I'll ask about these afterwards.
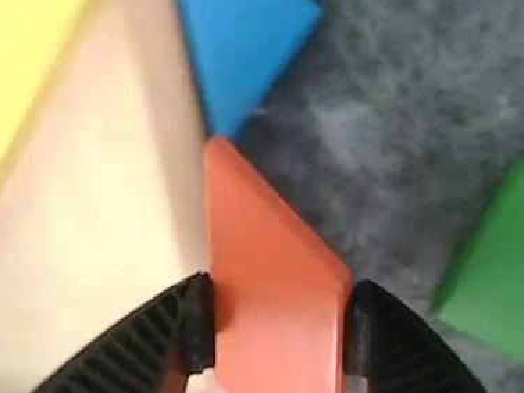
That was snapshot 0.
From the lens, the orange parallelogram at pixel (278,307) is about 114 millimetres away.
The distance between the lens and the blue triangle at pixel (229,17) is 118 millimetres.
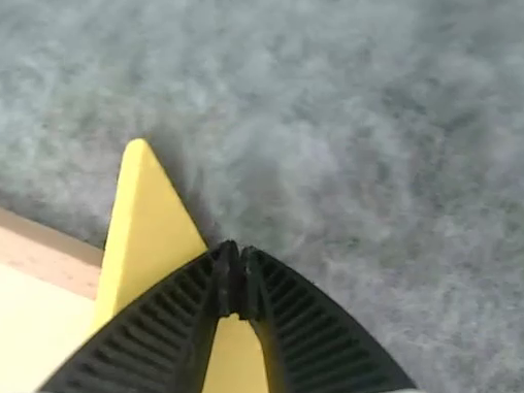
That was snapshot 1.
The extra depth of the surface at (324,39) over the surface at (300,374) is 26 millimetres.
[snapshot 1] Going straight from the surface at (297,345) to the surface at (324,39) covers 71 millimetres.
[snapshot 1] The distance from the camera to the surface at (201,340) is 103 millimetres.
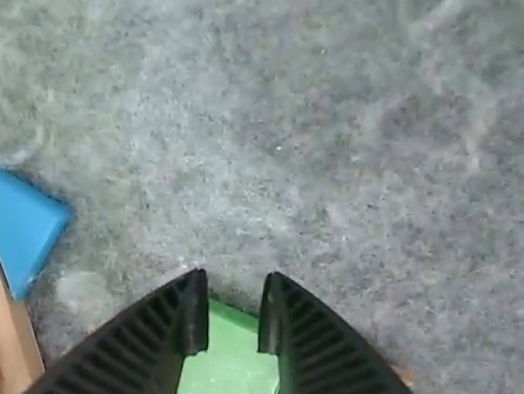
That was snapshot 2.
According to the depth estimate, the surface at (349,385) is 93 millimetres from the camera.
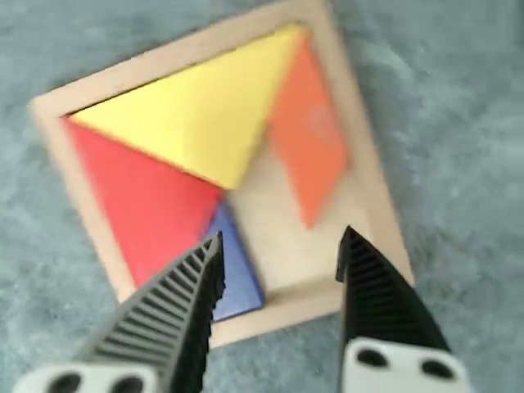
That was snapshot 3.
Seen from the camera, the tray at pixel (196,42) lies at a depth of 141 millimetres.
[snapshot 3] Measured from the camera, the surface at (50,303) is 167 millimetres away.
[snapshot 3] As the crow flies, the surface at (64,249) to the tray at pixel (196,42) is 105 millimetres.
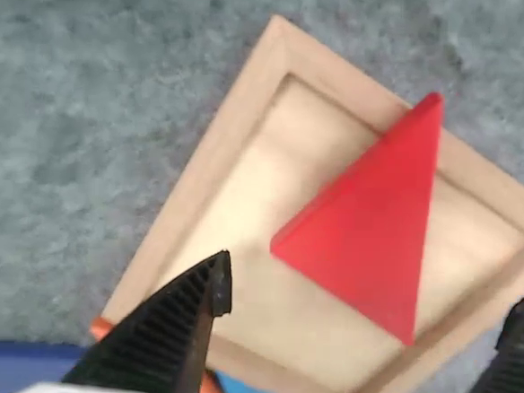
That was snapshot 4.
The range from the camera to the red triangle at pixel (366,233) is 129 millimetres.
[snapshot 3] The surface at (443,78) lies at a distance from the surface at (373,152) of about 40 millimetres.
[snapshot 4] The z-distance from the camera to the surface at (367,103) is 119 millimetres.
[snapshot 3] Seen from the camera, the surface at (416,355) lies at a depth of 75 millimetres.
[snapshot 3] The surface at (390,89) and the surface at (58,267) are 161 millimetres apart.
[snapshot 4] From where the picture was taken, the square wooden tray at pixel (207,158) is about 129 millimetres away.
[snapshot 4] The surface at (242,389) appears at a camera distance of 176 millimetres.
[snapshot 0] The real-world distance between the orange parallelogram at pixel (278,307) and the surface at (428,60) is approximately 55 millimetres.
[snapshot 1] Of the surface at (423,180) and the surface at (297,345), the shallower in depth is the surface at (297,345).
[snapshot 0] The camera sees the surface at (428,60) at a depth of 121 millimetres.
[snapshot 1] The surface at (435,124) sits 118 millimetres from the camera.
